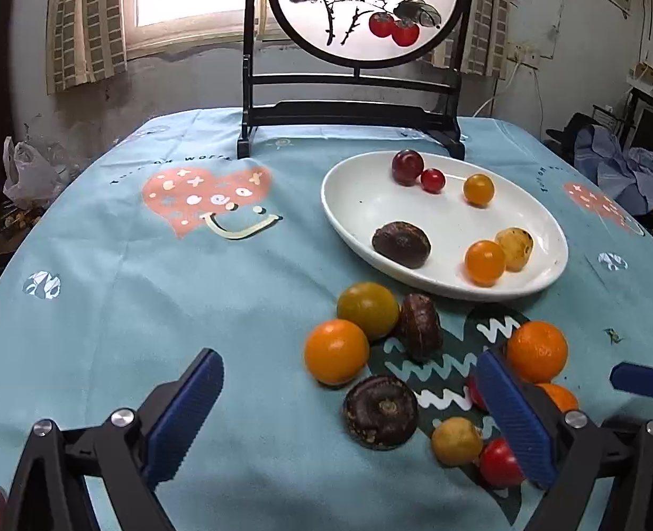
I need to know: is point (x=316, y=504) nearer the camera than point (x=171, y=293) is? -> yes
camera to point (x=454, y=421) longer than camera to point (x=543, y=415)? -> yes
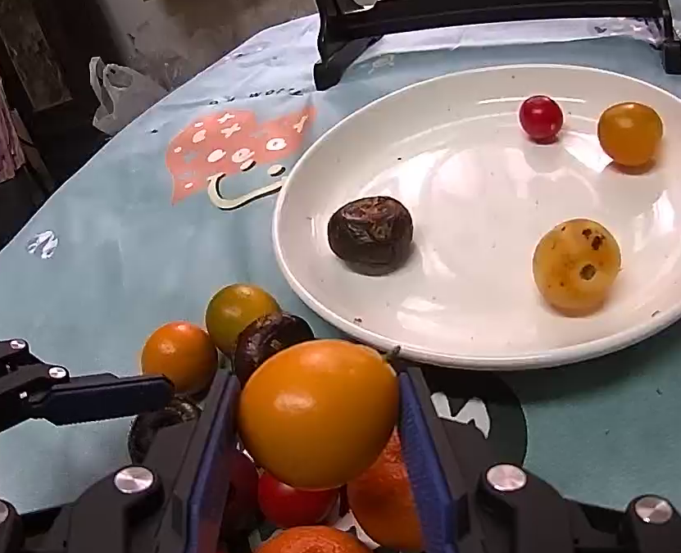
I need to know: is point (x=488, y=342) nearer the camera than point (x=58, y=195) is? -> yes
camera to point (x=354, y=69) longer than camera to point (x=576, y=236)? -> yes
